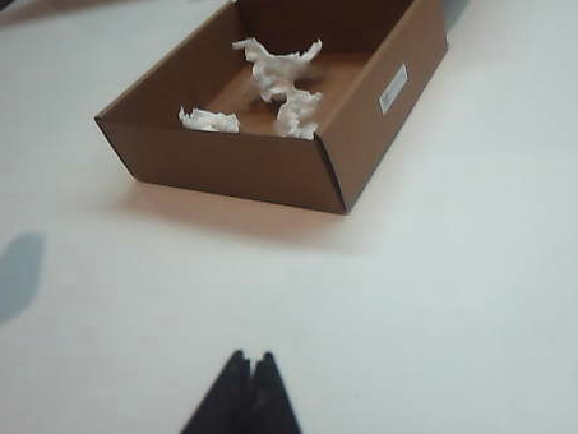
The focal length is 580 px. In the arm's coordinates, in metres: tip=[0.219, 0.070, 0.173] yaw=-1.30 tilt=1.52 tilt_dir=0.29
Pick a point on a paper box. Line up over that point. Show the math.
Paper box: at (225, 160)
Spot straight below the gripper: below the picture
Offset right in the picture ≈ -0.091 m
Offset up in the picture ≈ 0.252 m
Picture right, in the arm's axes = (cos(yaw), sin(yaw)) = (cos(-1.30), sin(-1.30)) = (0.267, -0.964)
Picture up, in the arm's axes = (-sin(yaw), cos(yaw)) = (0.964, 0.267)
Move = offset right * picture right + offset up * picture up = -0.091 * (0.267, -0.964) + 0.252 * (0.964, 0.267) = (0.219, 0.155) m
Target = tip + move = (0.219, 0.070) + (0.219, 0.155) = (0.438, 0.225) m
Length of the move = sqrt(0.219^2 + 0.155^2) = 0.268 m
Lined up already (within 0.02 m)? 0.268 >= 0.02, so no
